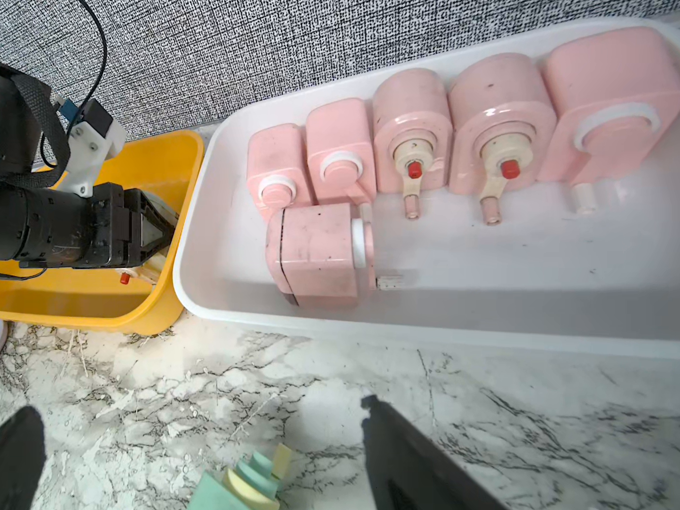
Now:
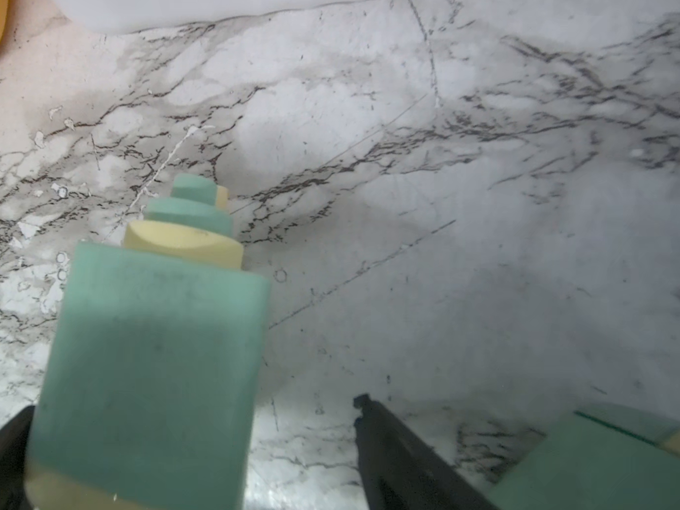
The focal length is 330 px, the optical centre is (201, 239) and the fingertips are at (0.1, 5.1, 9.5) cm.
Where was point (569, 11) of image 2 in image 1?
[529, 381]
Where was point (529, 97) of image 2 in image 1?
[502, 438]
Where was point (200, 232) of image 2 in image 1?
[257, 493]
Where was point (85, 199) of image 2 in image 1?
[207, 422]
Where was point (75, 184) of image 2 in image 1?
[202, 410]
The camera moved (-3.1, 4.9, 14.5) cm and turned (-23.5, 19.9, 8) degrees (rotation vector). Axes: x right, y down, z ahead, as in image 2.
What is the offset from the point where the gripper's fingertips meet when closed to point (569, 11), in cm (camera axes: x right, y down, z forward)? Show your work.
Same point in image 1: (529, 381)
Lens distortion: small
Without the rotation = (529, 381) rotated by (23.5, -19.9, -8) degrees = (348, 196)
Parallax in x = 348 − 569 = -221 px
Pixels from centre = 348 − 201 = 147 px
Depth = (focal length × move right − pixels from centre × move ahead) / parallax = (330 × (-3.1) − 147 × 14.5) / (-221) = (-1023 − 2131.5) / (-221) = -3154.5 / (-221) = 14.3 cm
Right of the camera ≈ 16.0 cm
Down from the camera ≈ -9.2 cm
Offset = (right, down, depth) − fingertips = (16.0, -9.2, 14.3) − (0.1, 5.1, 9.5) = (15.9, -14.3, 4.8) cm
Between the fingers? no
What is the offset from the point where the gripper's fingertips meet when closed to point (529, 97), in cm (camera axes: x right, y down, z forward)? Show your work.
Same point in image 1: (502, 438)
Lens distortion: small
Without the rotation = (502, 438) rotated by (23.5, -19.9, -8) degrees = (327, 238)
Parallax in x = 327 − 529 = -202 px
Pixels from centre = 327 − 201 = 126 px
Depth = (focal length × move right − pixels from centre × move ahead) / parallax = (330 × (-3.1) − 126 × 14.5) / (-202) = (-1023 − 1827) / (-202) = -2850 / (-202) = 14.1 cm
Right of the camera ≈ 14.1 cm
Down from the camera ≈ -5.7 cm
Offset = (right, down, depth) − fingertips = (14.1, -5.7, 14.1) − (0.1, 5.1, 9.5) = (14.0, -10.8, 4.6) cm
Between the fingers? no
